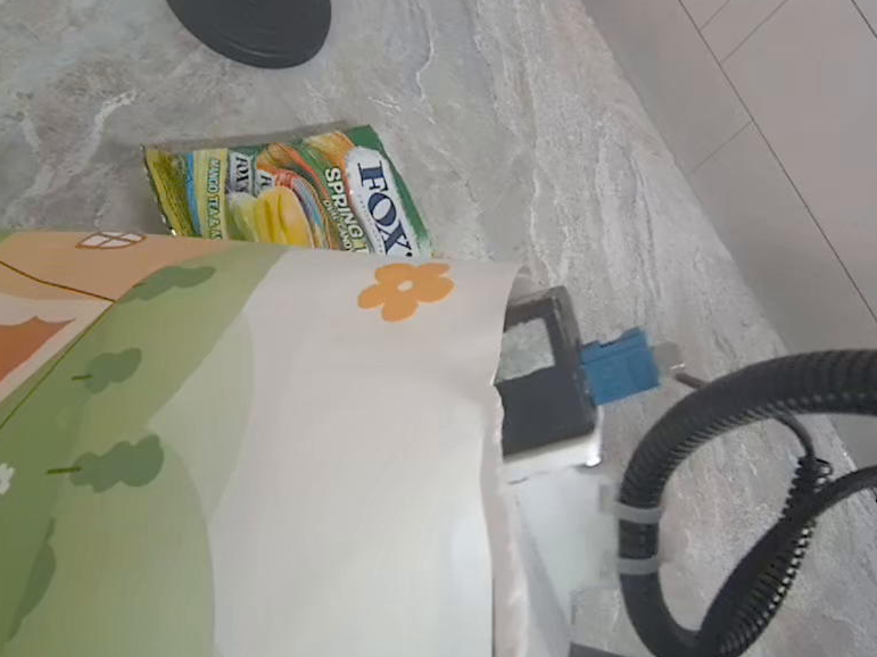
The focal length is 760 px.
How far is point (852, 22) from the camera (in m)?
0.627
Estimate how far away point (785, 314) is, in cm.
73.9
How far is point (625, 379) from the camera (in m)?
0.191
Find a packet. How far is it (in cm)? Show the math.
Location: (311, 191)
Edges: (146, 168), (408, 193)
Apparent span = √((408 - 146)² + (193 - 168)²) = 263 px
Physical span ≈ 15.7 cm
Depth = focal length × physical span / apparent span = 760 × 15.7 / 263 = 45.4 cm
